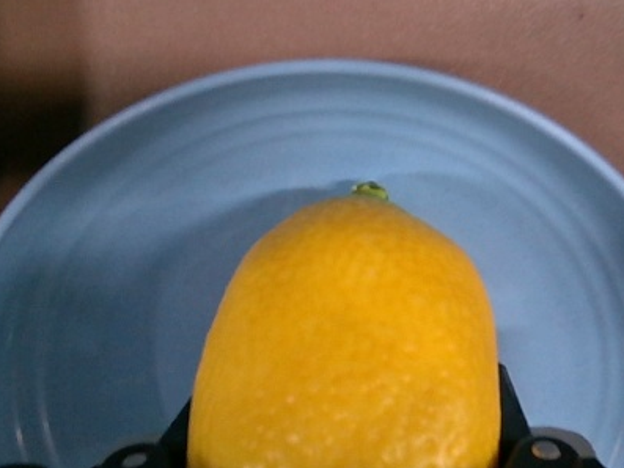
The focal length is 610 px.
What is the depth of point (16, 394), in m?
0.159
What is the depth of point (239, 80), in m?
0.136
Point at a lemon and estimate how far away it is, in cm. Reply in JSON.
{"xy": [343, 421], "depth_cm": 9.6}
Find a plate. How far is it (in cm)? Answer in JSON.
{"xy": [91, 289], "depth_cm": 16.1}
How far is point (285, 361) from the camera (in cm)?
10.2
